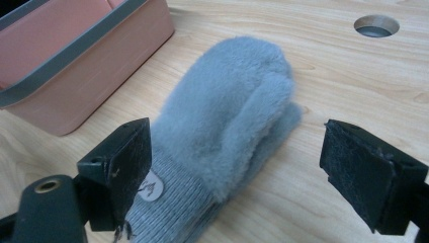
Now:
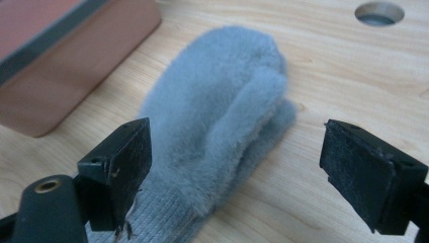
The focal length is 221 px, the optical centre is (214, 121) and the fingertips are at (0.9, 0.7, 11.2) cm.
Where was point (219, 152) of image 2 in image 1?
[235, 146]
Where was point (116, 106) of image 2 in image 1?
[135, 109]
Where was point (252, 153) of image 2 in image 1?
[263, 149]
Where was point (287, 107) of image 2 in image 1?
[293, 109]
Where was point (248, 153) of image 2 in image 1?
[259, 148]
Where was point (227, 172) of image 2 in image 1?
[241, 164]
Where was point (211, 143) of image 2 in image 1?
[228, 138]
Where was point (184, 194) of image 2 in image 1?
[205, 181]
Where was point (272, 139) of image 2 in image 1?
[280, 137]
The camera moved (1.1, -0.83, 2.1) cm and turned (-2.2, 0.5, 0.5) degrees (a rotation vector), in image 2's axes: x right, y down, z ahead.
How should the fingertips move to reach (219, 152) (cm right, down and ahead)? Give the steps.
In image 1: (235, 146)
Lens distortion: small
Without the rotation = (235, 146) rotated by (2.2, -0.5, -0.5) degrees = (233, 137)
Shift in y = 137 - 152 = -15 px
Pixels from centre = 137 - 121 = 16 px
Depth = (focal length * move down - pixels from centre * move ahead) / shift = (221 * (-0.83) - 16 * 2.1) / (-15) = (-183.43 - 33.6) / (-15) = -217.03 / (-15) = 14.5 cm
Right of the camera = (x - centre x) * depth / focal length = (219 - 214) * 14.5 / 221 = 0.3 cm
Down from the camera = (y - centre y) * depth / focal length = (152 - 121) * 14.5 / 221 = 2.0 cm
From the fingertips = (right, down, depth) - fingertips = (0.3, 2.0, 14.5) - (0.9, 0.7, 11.2) = (-0.6, 1.3, 3.3) cm
Between the fingers? no
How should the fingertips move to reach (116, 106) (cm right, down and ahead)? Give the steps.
In image 1: (135, 109)
Lens distortion: small
Without the rotation = (135, 109) rotated by (2.2, -0.5, -0.5) degrees = (132, 101)
Shift in x = 132 - 116 = 16 px
Pixels from centre = 132 - 214 = -82 px
Depth = (focal length * move right - pixels from centre * move ahead) / shift = (221 * 1.1 - (-82) * 2.1) / 16 = (243.1 - (-172.2)) / 16 = 415.3 / 16 = 26.0 cm
Right of the camera = (x - centre x) * depth / focal length = (116 - 214) * 26.0 / 221 = -11.5 cm
Down from the camera = (y - centre y) * depth / focal length = (106 - 121) * 26.0 / 221 = -1.8 cm
From the fingertips = (right, down, depth) - fingertips = (-11.5, -1.8, 26.0) - (0.9, 0.7, 11.2) = (-12.4, -2.5, 14.8) cm
Between the fingers? no
